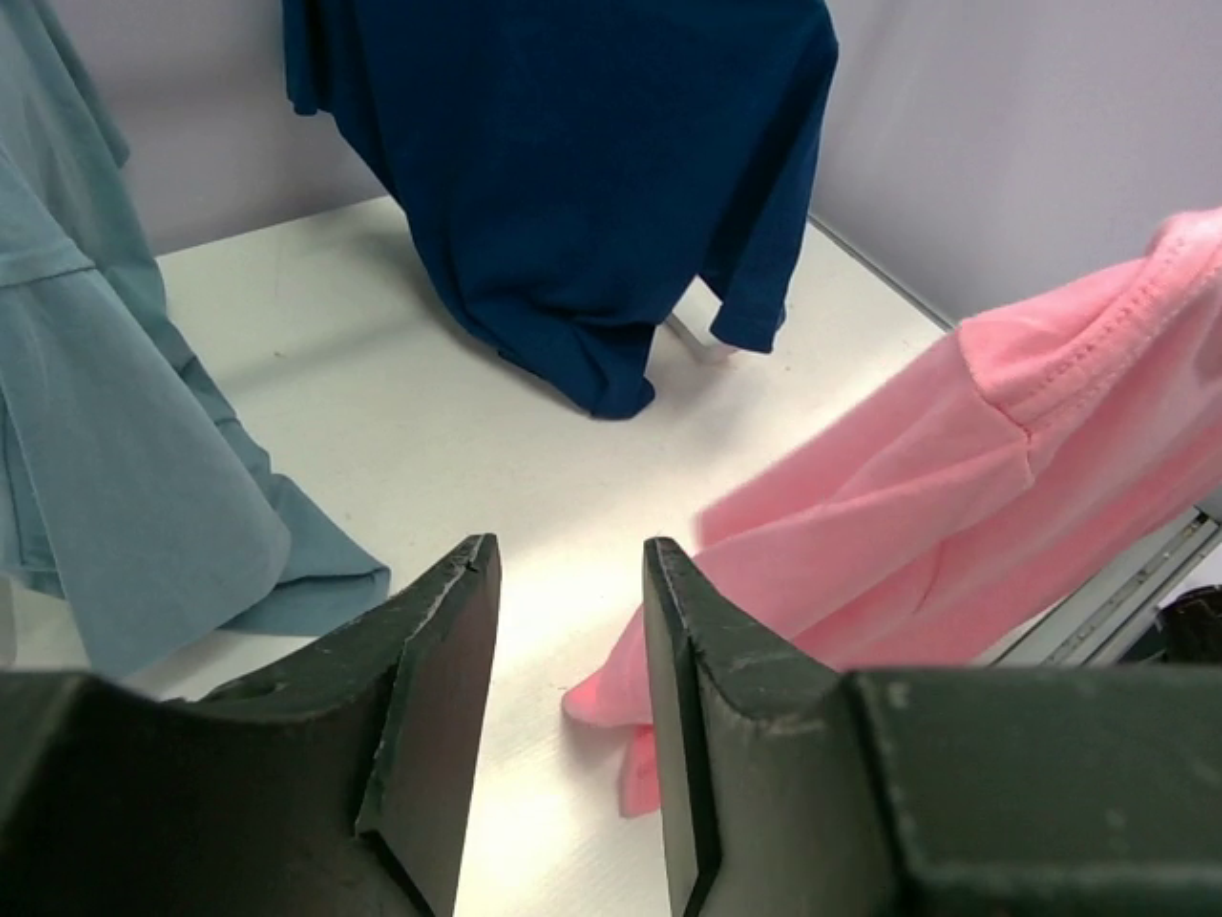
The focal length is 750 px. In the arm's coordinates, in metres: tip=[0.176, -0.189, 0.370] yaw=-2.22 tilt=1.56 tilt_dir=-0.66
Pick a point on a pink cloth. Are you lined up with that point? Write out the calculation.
Pink cloth: at (1054, 430)
Where the gripper would land, going straight down: (494, 880)
Offset right in the picture ≈ 0.128 m
Offset up in the picture ≈ 0.051 m
Picture right, in the arm's axes = (cos(yaw), sin(yaw)) = (cos(-2.22), sin(-2.22)) = (-0.605, -0.797)
Picture up, in the arm's axes = (-sin(yaw), cos(yaw)) = (0.797, -0.605)
Move = offset right × picture right + offset up × picture up = 0.128 × (-0.605, -0.797) + 0.051 × (0.797, -0.605) = (-0.037, -0.133) m
Target = tip + move = (0.176, -0.189) + (-0.037, -0.133) = (0.139, -0.322) m
Length of the move = √((-0.037)² + (-0.133)²) = 0.138 m
Lined up (within 0.02 m)? 0.138 ≥ 0.02, so no
